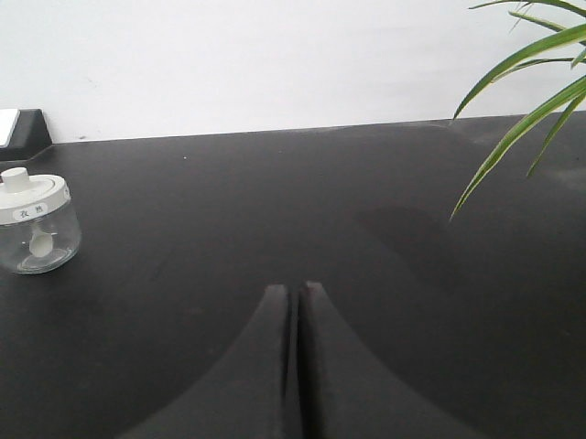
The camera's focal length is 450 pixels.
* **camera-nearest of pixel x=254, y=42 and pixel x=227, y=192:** pixel x=227, y=192
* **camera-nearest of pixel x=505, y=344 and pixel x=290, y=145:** pixel x=505, y=344
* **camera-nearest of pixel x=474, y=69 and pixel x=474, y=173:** pixel x=474, y=173
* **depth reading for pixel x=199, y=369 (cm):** 32.9
